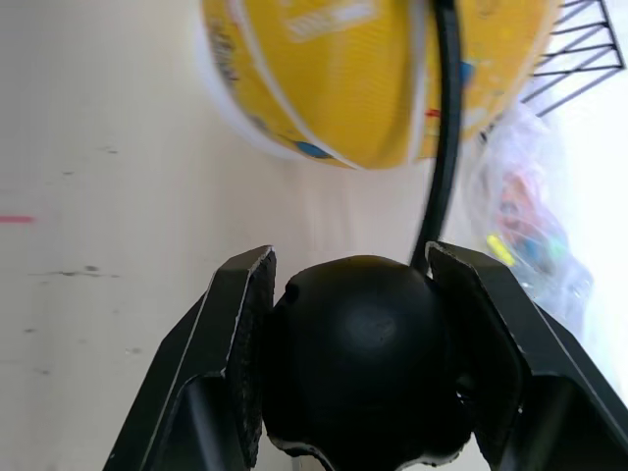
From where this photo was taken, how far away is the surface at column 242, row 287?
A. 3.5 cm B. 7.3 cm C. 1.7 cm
B
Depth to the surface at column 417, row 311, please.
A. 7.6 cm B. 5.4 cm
A
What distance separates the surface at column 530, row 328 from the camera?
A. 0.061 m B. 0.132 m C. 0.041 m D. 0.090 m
A
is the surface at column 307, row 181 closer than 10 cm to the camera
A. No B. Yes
A
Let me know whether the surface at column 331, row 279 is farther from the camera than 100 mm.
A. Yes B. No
B
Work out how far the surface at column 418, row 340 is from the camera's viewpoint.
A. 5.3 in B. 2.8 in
B
